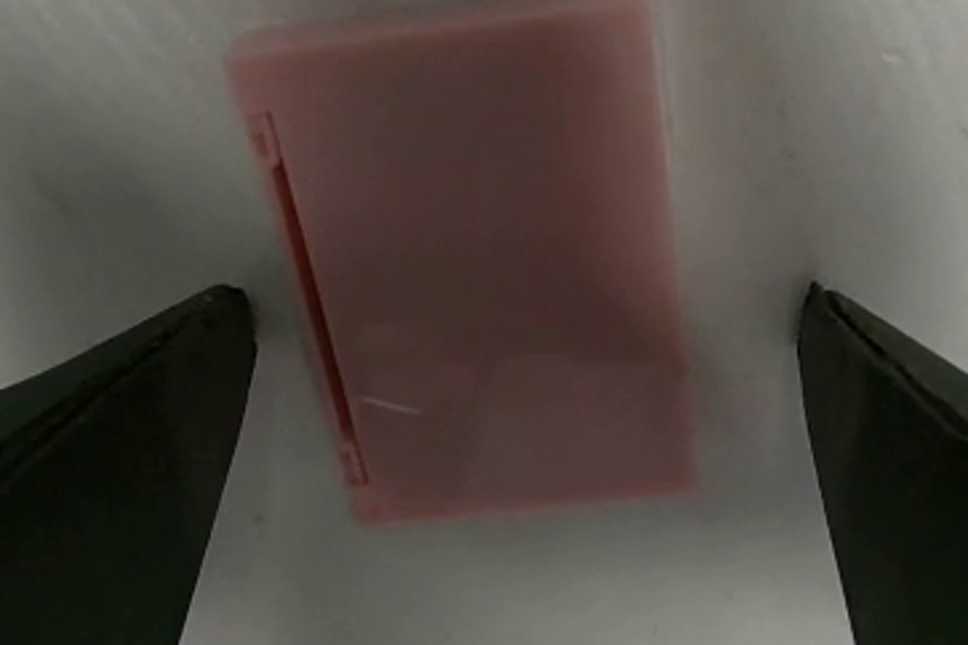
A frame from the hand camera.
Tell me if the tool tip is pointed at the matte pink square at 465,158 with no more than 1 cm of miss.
no
